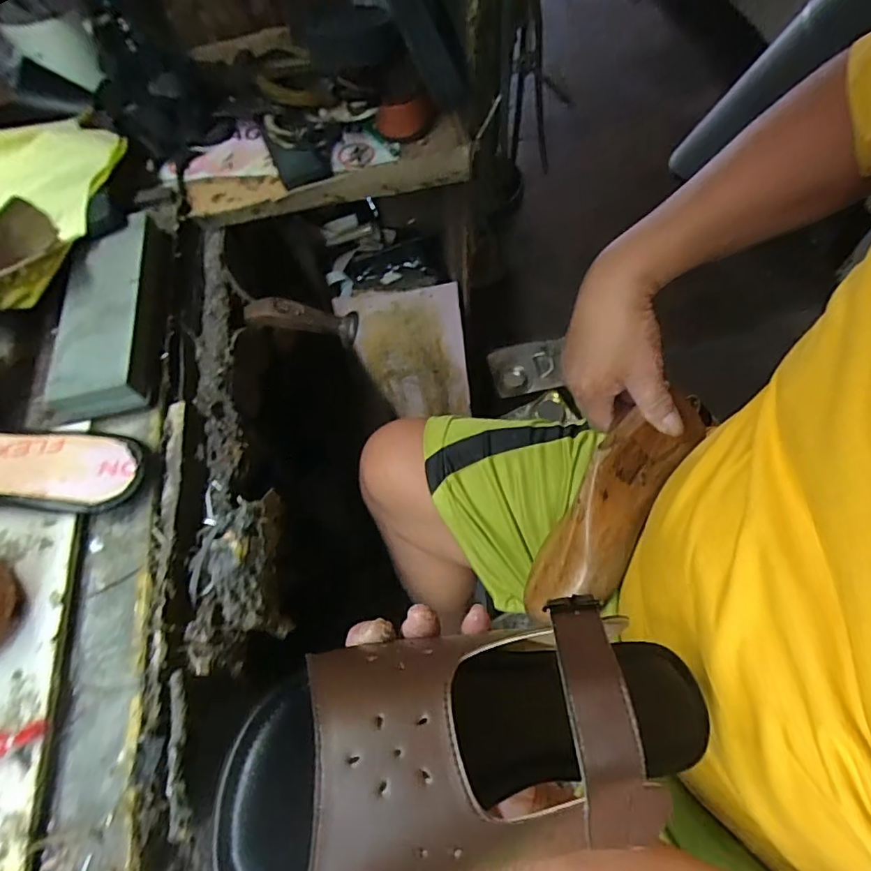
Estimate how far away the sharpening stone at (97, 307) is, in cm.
41.2
